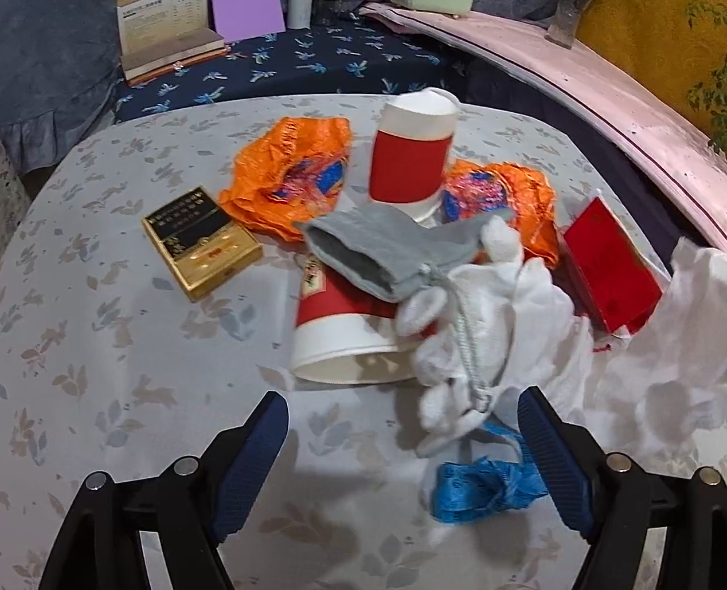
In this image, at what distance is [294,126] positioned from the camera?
26.9 centimetres

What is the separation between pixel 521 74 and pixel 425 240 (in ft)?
1.767

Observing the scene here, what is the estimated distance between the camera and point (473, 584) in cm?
11.9

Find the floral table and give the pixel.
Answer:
[84,371]

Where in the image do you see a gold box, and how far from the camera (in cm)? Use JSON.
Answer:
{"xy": [201, 242], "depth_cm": 21.1}

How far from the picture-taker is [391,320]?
0.157 metres

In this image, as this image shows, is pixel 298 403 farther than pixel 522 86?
No

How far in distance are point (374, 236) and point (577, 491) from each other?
117 millimetres

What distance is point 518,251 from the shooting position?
163 millimetres

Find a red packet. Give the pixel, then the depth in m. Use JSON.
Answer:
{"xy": [612, 262], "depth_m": 0.200}

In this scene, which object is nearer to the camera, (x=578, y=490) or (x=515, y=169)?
(x=578, y=490)

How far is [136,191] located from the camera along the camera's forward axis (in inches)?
10.28

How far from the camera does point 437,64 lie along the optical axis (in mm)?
615

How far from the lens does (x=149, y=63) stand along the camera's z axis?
46.0 cm

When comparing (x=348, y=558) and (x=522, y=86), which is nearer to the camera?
(x=348, y=558)

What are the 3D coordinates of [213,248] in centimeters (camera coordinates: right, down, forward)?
(-9.5, -2.9, 20.8)

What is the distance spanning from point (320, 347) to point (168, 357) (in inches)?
3.85

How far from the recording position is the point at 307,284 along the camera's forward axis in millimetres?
168

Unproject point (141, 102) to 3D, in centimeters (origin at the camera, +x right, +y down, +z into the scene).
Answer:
(-36.9, -30.7, 42.5)

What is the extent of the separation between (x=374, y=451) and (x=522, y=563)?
3.87 inches

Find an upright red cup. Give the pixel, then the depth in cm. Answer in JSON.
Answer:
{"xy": [413, 153], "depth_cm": 20.3}

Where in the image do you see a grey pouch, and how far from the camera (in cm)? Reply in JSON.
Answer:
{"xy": [376, 251], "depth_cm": 13.1}

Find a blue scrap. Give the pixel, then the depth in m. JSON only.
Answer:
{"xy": [485, 488], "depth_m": 0.143}
